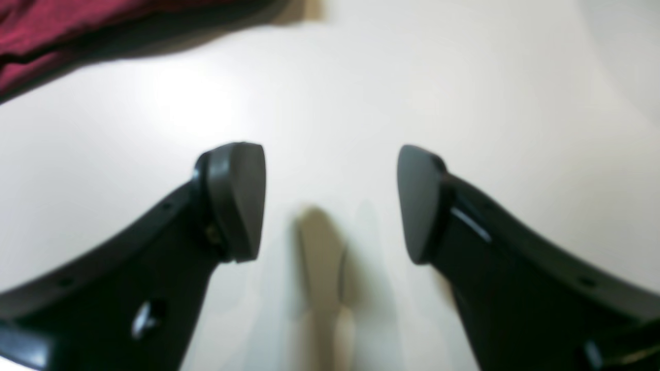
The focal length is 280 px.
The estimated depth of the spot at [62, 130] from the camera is 149 mm.
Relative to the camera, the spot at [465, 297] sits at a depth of 75 mm.
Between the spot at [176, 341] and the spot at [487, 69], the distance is 179 mm.
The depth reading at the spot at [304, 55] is 155 mm.
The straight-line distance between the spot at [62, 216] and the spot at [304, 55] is 149 mm.
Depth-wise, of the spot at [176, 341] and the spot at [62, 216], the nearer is the spot at [176, 341].
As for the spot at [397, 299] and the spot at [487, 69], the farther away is the spot at [487, 69].
